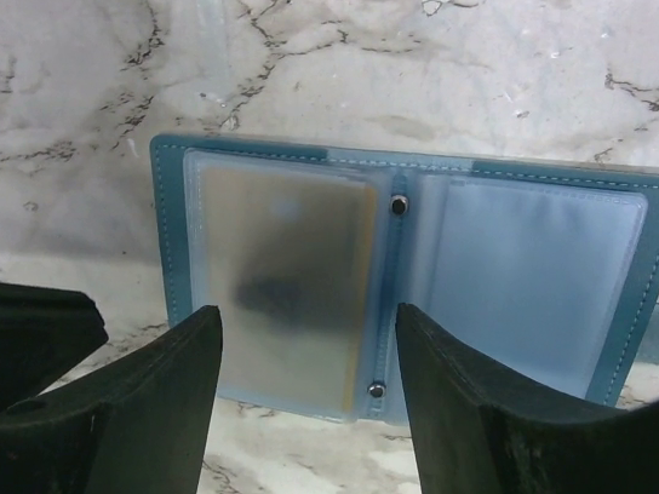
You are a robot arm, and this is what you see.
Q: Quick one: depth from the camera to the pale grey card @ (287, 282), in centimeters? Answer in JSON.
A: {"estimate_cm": 15.5}
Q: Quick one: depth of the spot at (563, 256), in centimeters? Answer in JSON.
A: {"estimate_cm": 13.5}
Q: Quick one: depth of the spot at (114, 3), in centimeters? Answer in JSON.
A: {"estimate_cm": 13.8}
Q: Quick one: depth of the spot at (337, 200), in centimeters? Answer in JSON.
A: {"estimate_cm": 14.0}
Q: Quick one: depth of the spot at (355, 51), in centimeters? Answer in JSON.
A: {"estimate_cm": 13.3}
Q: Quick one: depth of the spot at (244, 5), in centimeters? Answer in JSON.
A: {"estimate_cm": 13.3}
